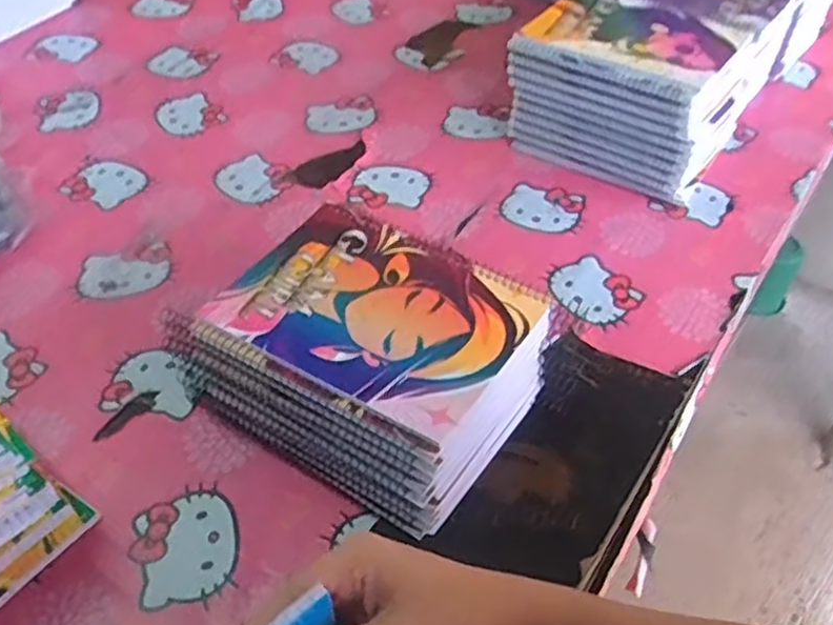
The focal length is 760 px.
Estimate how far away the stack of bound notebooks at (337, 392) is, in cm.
55.1
